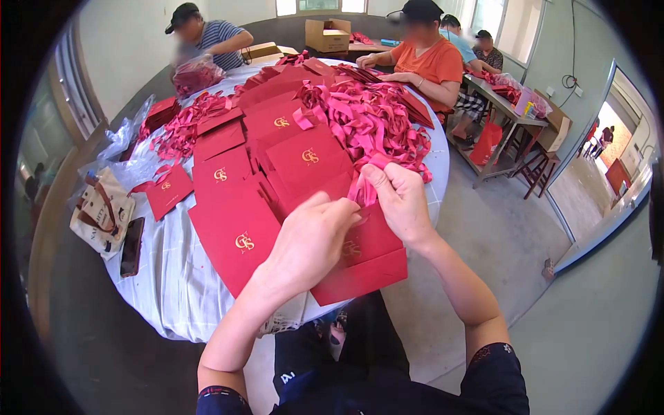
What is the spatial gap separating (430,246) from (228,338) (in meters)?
0.265

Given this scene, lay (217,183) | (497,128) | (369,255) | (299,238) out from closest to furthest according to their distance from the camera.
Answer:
1. (299,238)
2. (369,255)
3. (217,183)
4. (497,128)

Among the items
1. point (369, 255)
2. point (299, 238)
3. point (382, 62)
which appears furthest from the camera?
point (382, 62)

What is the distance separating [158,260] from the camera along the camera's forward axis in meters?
0.323

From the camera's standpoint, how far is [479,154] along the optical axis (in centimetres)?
144.0

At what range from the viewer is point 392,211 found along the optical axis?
0.225 m

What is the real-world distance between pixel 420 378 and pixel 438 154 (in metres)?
1.095

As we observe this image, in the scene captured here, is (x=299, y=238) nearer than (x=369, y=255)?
Yes

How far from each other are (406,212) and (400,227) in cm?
1.8

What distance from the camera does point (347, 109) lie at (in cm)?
43.2

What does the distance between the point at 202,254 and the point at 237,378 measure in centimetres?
24.7

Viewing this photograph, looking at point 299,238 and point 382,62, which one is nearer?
point 299,238

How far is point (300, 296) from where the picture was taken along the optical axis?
1.019ft

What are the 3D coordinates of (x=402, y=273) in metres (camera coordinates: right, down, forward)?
(0.088, 0.090, 0.289)

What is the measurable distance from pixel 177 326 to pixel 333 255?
0.345 metres

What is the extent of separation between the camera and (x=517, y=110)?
0.927 m

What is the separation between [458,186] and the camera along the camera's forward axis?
1656mm

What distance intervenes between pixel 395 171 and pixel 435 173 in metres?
0.315

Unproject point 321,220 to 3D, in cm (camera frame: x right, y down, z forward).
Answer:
(-1.9, 0.9, 19.7)

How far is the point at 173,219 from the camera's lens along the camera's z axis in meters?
0.389

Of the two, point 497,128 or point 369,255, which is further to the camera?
point 497,128

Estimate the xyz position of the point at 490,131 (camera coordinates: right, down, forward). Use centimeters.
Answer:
(117.9, -62.9, 129.8)

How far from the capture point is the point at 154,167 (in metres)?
0.473
